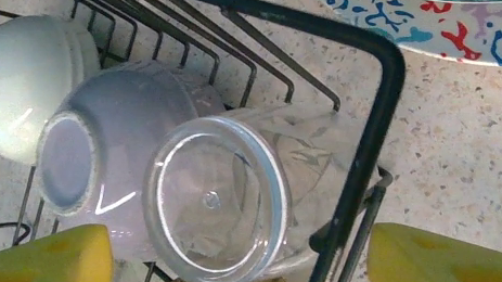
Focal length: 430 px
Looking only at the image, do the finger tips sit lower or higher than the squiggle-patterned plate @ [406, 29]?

lower

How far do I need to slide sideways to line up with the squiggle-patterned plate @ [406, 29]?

right by 2.9 inches

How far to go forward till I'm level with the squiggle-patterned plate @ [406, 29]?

4.2 inches

